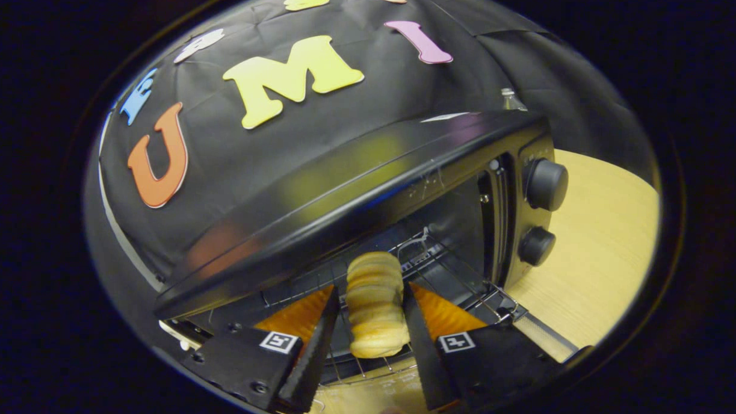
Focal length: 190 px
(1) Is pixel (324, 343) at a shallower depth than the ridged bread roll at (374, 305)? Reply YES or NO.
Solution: YES
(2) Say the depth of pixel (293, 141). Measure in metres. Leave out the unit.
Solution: 0.411
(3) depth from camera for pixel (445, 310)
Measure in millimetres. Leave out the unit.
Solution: 89
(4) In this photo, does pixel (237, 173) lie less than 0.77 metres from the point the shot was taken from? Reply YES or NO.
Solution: YES
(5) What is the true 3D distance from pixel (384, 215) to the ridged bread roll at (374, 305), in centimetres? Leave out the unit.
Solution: 8.1
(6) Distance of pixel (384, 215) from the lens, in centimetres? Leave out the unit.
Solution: 6.6
